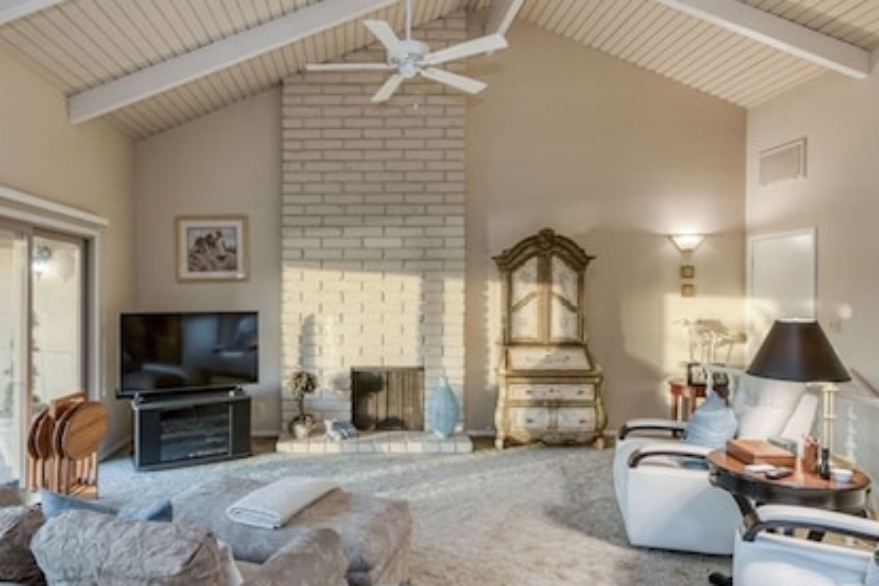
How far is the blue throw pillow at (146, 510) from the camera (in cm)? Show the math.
Edge pixels: (120, 510), (173, 510)
Physical size ≈ 17.7 cm
Size in the image = 173 − 120 = 53 px
Focal length ≈ 580 px
Distance from the camera = focal length × physical size ÷ size in the image = 580 × 17.7 ÷ 53 = 193.7 cm
